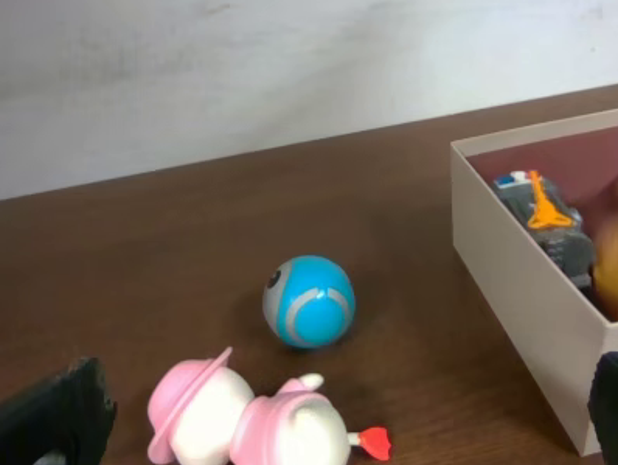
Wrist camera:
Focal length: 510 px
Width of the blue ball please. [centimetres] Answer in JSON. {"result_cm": 5.6}
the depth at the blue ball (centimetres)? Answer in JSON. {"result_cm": 30.4}
